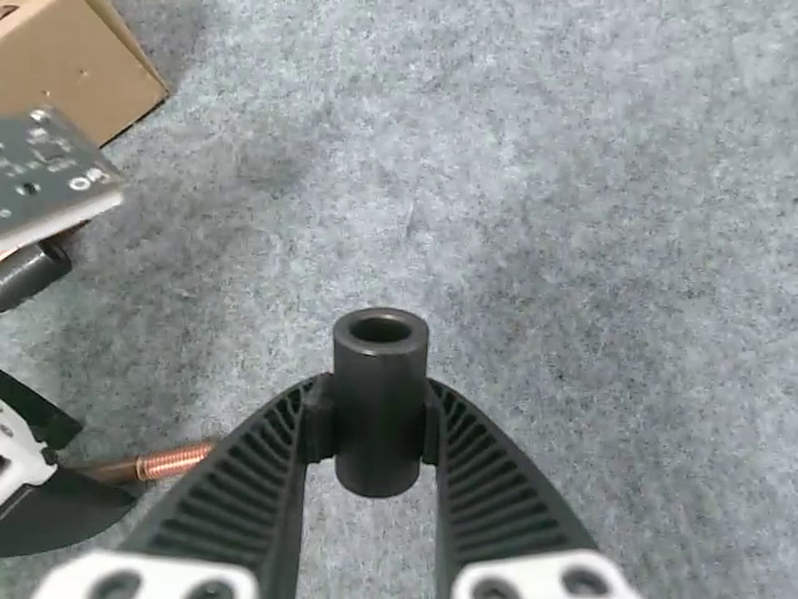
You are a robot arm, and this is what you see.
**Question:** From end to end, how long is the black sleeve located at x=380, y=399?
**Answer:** about 4 cm

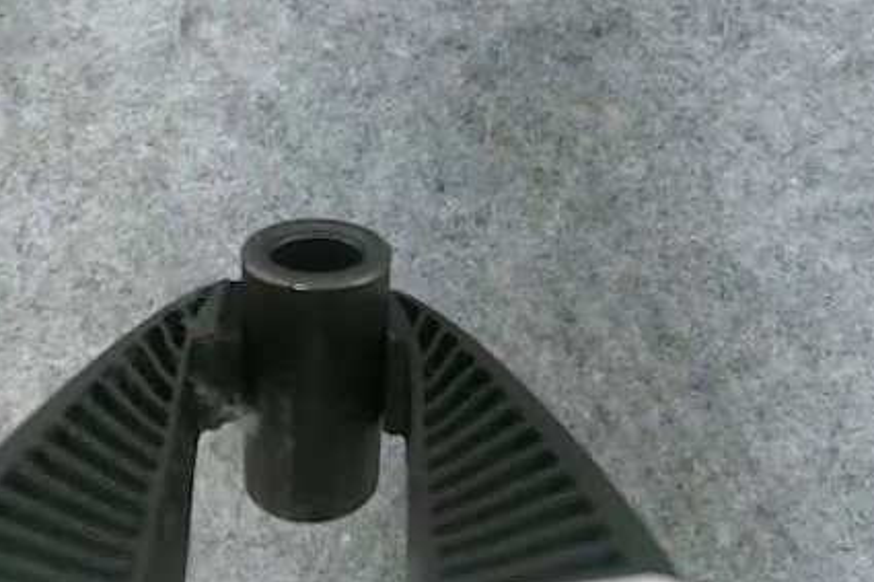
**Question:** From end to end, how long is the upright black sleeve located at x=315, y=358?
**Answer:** about 4 cm

